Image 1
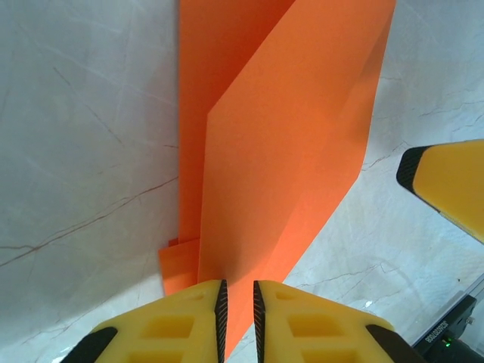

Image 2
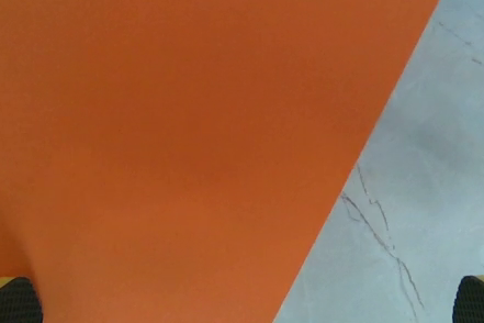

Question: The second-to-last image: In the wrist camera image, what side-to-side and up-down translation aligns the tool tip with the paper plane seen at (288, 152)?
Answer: Right: 18 mm; up: 35 mm

